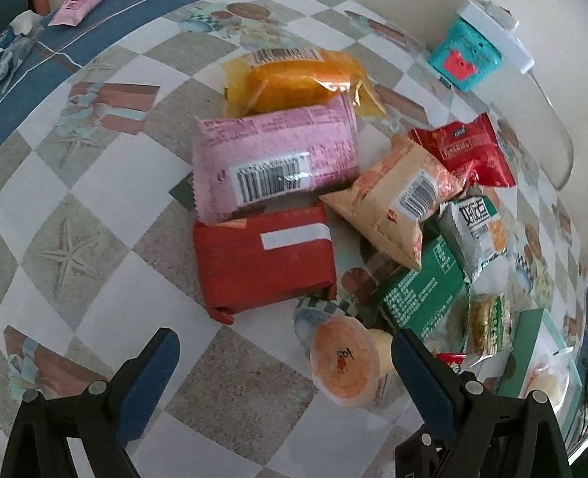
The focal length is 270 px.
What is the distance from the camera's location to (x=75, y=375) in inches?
3.91

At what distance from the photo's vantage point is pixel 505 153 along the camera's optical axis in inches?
10.47

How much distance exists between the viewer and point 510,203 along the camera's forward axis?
0.770 ft

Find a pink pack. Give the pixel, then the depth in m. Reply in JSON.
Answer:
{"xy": [276, 159], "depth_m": 0.128}

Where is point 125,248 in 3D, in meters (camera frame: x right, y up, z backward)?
(-0.093, -0.004, -0.129)

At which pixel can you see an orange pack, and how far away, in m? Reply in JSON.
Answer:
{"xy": [298, 82], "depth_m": 0.147}

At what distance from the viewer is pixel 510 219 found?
227 millimetres

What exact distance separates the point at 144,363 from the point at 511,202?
1.170ft

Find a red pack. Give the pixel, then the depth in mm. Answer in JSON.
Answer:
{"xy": [263, 257], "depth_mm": 122}

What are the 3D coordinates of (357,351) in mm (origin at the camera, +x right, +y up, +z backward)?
(29, -51, -112)

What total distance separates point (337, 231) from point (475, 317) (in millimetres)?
124

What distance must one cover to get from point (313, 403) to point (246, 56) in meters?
0.221

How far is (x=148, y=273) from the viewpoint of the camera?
12.9cm

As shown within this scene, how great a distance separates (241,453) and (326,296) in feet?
0.336

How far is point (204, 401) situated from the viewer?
11.8cm

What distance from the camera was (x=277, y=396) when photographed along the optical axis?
12.8cm

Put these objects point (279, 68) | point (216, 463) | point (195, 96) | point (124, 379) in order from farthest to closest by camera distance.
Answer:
point (195, 96) > point (279, 68) > point (216, 463) > point (124, 379)

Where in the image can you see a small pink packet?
[80, 4]

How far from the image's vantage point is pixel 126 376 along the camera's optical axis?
66 millimetres

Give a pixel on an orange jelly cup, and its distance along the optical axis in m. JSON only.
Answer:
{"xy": [344, 363], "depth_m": 0.116}

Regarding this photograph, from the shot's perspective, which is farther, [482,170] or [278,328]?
[482,170]

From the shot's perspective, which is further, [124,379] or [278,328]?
[278,328]

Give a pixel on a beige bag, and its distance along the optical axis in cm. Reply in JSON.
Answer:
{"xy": [398, 200], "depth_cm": 13.3}
